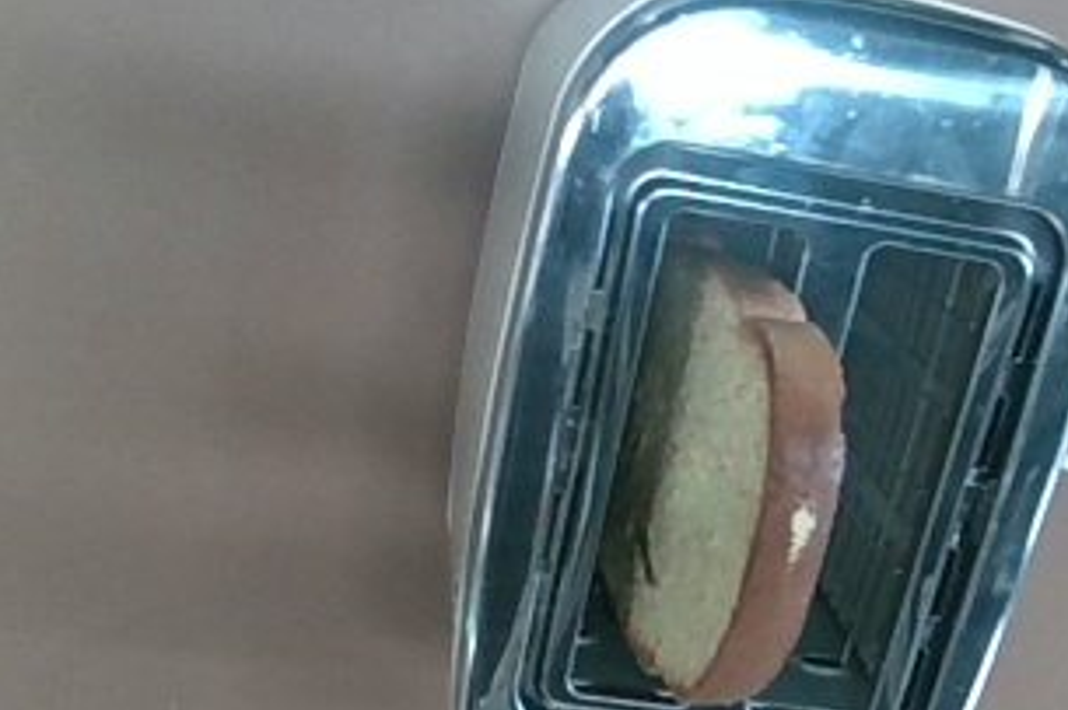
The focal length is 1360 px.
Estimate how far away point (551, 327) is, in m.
0.348
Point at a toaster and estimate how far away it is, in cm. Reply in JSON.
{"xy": [908, 155], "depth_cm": 33.3}
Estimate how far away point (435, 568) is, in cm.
56.7
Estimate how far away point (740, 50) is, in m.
0.326
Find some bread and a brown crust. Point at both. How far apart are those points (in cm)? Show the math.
Bread: pixel (730, 452), depth ≈ 32.8 cm
Brown crust: pixel (800, 361), depth ≈ 31.1 cm
Gap across the image ≈ 2.5 cm
Depth gap = 32.8 − 31.1 = 1.7 cm
Distance = √(gap across the image² + depth gap²) = √(2.5² + 1.7²) = 3.0 cm
